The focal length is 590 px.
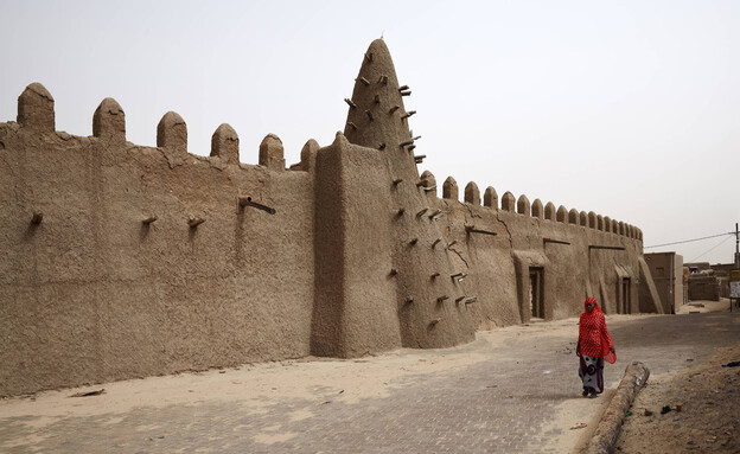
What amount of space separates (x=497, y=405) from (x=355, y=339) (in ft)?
14.0

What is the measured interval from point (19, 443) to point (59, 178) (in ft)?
13.2

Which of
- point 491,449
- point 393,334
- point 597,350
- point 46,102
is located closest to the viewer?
point 491,449

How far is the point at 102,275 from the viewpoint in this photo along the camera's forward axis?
27.3 feet

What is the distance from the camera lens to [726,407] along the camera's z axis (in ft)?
17.5

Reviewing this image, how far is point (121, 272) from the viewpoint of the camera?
8.51m

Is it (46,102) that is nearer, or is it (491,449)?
(491,449)

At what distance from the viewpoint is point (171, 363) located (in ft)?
28.8

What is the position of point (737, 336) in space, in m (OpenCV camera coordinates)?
(7.31, 2.17, 11.70)

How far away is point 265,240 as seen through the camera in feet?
33.6

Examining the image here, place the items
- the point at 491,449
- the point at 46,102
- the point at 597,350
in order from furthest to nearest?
the point at 46,102 > the point at 597,350 > the point at 491,449

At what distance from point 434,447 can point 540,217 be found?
1550 centimetres

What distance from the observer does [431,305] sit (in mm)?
11695

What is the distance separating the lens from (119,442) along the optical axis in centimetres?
532

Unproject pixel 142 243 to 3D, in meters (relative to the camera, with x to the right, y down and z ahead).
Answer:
(-3.40, 0.25, 8.80)

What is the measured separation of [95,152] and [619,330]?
41.1 feet

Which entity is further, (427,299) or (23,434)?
(427,299)

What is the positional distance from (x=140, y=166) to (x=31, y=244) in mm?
1904

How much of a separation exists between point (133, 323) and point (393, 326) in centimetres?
470

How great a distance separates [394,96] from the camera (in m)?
12.8

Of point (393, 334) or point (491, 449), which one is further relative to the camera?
point (393, 334)

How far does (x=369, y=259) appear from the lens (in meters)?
11.1

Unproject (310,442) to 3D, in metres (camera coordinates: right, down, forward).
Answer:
(-0.53, 1.92, 5.23)
